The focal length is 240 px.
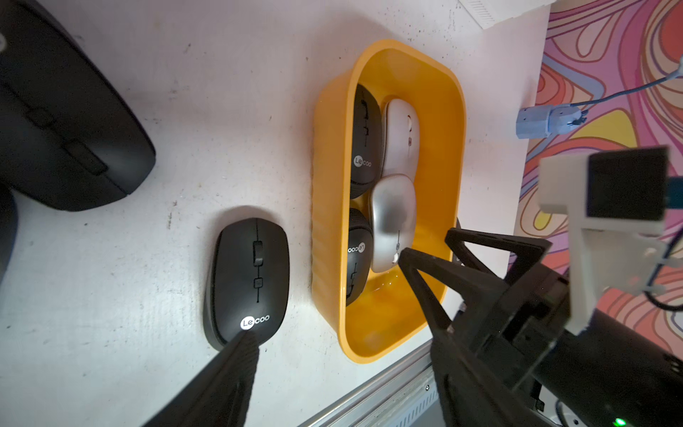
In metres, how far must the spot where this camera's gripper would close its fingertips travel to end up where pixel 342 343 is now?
0.107

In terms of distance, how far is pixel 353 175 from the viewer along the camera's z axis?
207 millimetres

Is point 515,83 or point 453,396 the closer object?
point 453,396

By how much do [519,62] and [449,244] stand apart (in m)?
0.455

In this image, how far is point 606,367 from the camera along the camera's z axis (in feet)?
0.426

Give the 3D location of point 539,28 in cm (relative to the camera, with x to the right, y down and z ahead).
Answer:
(42.7, -36.8, 51.5)

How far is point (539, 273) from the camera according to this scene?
0.526 ft

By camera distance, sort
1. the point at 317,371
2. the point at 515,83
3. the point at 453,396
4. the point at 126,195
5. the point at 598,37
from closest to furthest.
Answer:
the point at 453,396 → the point at 126,195 → the point at 317,371 → the point at 515,83 → the point at 598,37

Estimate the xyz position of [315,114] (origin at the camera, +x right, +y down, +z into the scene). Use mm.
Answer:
(-23, -78, 207)

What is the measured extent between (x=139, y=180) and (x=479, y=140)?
1.525ft

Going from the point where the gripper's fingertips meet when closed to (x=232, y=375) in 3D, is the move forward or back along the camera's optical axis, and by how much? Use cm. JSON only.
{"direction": "back", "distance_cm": 1.8}

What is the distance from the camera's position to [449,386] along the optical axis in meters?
0.082

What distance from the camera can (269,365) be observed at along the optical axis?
220 millimetres

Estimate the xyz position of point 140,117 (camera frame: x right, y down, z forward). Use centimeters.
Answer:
(-11.9, -5.1, 14.0)

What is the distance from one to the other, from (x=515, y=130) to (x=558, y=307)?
0.505m

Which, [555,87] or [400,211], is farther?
[555,87]

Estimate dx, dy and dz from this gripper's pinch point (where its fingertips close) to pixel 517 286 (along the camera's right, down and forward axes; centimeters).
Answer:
(10.7, -0.7, 5.1)

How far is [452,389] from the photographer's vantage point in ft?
0.265

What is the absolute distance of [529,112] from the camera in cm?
50.2

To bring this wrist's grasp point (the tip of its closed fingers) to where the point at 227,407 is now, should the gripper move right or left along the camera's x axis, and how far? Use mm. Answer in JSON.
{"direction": "left", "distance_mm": 38}

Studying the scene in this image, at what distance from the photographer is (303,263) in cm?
22.6

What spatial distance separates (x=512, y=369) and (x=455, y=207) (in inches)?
6.33

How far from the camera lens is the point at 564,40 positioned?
1.906 feet

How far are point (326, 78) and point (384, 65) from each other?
0.170 ft

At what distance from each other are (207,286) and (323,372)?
17.1 cm

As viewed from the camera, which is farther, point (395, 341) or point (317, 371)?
point (317, 371)

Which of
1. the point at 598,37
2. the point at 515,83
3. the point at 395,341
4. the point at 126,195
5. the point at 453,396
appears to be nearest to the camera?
the point at 453,396
